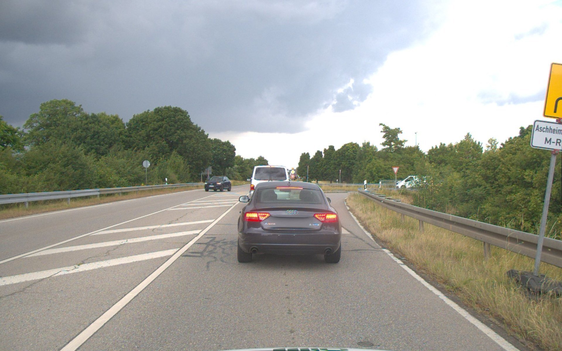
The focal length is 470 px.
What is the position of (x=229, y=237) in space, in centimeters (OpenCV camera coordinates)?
(-139, 154, 1174)

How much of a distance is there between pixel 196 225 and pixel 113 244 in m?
4.36

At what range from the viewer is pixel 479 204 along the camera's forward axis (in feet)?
102

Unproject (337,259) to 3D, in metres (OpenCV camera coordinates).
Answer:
(0.89, 1.43, 8.14)

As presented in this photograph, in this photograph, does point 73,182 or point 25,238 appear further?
point 73,182

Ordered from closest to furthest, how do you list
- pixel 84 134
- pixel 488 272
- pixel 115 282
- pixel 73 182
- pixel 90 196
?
pixel 488 272 < pixel 115 282 < pixel 90 196 < pixel 73 182 < pixel 84 134

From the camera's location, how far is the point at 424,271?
300 inches

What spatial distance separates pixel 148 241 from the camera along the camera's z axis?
10.9 metres

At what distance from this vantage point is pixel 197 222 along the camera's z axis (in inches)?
614

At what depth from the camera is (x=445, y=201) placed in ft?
128

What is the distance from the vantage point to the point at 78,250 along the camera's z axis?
9.54 m

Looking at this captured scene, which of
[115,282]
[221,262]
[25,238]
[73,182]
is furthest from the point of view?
[73,182]

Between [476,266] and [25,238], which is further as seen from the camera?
[25,238]

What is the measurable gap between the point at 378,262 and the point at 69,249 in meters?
6.12

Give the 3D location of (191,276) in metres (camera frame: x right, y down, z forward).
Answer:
(-1.44, 1.51, 7.22)

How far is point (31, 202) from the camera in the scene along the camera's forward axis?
18.5 metres

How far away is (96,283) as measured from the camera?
6645mm

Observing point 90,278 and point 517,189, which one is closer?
point 90,278

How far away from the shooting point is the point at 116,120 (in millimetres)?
76743

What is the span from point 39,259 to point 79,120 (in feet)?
204

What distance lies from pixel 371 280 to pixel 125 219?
11.3m

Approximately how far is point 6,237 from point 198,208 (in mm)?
11154

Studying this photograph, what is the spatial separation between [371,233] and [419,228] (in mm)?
1526
